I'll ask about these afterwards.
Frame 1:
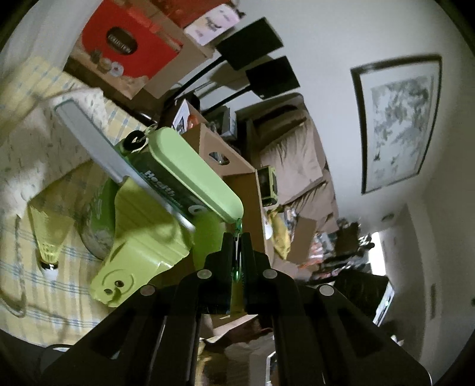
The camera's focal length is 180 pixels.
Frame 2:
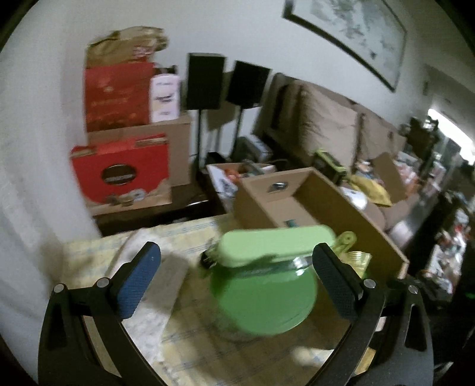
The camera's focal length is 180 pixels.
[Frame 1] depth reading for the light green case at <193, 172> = 0.127 m.
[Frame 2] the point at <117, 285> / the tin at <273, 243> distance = 0.108 m.
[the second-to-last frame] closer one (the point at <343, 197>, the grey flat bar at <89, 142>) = The grey flat bar at <89, 142>.
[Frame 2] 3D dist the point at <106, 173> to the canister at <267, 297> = 0.523 m.
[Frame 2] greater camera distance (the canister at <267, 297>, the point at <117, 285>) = The canister at <267, 297>.
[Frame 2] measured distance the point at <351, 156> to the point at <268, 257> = 1.242 m.
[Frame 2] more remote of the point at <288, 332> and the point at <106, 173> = The point at <106, 173>.
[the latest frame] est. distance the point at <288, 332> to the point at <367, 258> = 0.226 m.
